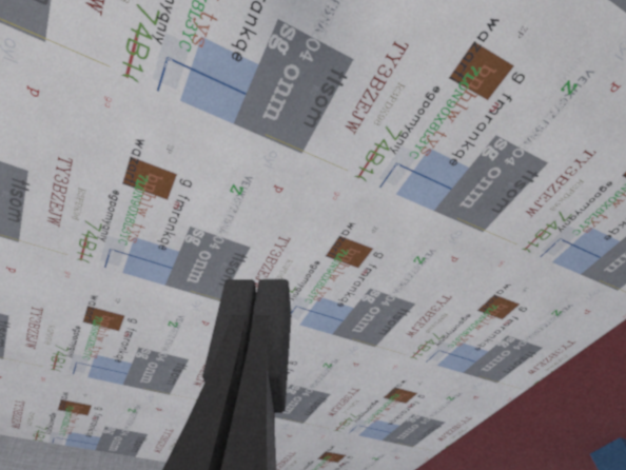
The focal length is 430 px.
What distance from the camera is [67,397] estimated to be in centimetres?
48.6

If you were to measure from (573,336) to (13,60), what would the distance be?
1.795ft

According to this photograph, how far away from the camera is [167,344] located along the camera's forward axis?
435mm

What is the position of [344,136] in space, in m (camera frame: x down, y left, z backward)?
(-0.070, -0.022, -0.302)

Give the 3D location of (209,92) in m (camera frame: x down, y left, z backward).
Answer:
(-0.093, 0.067, -0.277)

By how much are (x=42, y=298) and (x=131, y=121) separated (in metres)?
0.21

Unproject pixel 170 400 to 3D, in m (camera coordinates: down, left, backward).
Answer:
(0.193, 0.166, -0.500)

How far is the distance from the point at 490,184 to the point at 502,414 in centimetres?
197.2

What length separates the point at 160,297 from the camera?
1.289 ft

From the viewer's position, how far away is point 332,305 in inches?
16.17

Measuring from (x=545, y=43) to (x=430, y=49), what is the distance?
7.3cm

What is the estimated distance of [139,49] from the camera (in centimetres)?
25.9

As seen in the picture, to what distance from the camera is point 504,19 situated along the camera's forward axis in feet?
0.85

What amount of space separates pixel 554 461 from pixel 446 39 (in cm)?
269.9

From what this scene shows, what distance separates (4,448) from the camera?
0.52 metres

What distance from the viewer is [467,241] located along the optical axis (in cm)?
36.9

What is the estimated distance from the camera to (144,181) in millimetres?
316

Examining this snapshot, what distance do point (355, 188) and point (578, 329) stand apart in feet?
1.00
